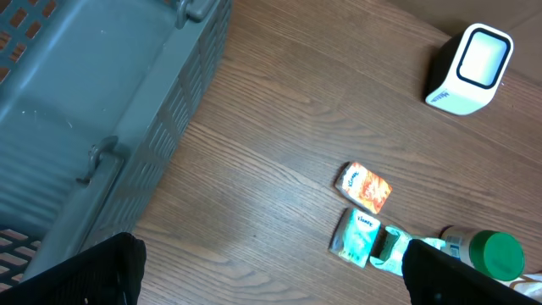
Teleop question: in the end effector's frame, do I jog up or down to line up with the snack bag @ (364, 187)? down
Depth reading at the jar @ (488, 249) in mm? 377 mm
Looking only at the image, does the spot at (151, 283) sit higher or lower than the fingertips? lower
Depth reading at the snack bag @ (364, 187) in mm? 422 mm
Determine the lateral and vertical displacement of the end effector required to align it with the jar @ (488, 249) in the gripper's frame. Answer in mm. 300 mm right, then 213 mm down
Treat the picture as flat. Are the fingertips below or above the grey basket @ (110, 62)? below
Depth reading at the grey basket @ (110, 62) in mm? 395 mm
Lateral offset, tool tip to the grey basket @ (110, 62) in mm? 235 mm left
